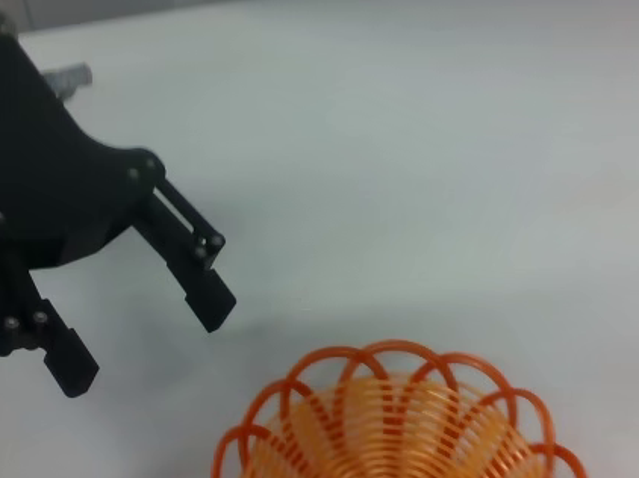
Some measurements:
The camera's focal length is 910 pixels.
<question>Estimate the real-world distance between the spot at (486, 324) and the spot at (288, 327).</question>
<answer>0.088 m</answer>
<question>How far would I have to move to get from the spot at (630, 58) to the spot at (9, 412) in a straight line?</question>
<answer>Roughly 0.424 m.</answer>
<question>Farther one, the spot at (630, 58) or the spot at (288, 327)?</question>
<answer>It's the spot at (630, 58).</answer>
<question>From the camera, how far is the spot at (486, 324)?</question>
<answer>0.411 m.</answer>
